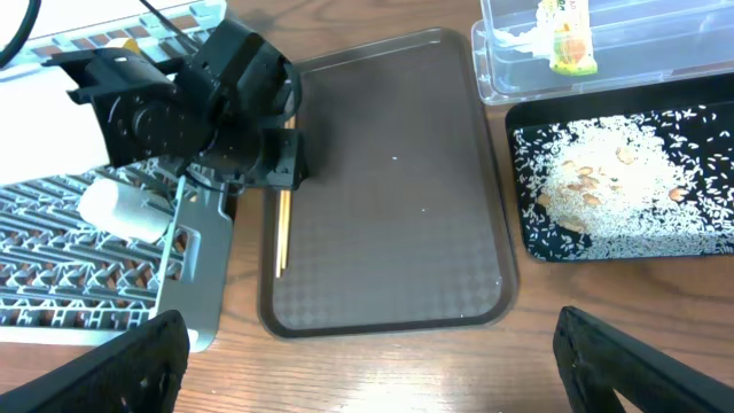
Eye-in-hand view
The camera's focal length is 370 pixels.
> Using depth, how far is point (159, 181) from point (517, 55) in cm? Digits only.
50.9
> Can the camera see the small white cup right now? Return a boolean.
true
> Distance from camera: which is greater, point (90, 263) or point (551, 122)?
point (90, 263)
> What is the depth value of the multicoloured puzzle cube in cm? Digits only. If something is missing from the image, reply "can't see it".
can't see it
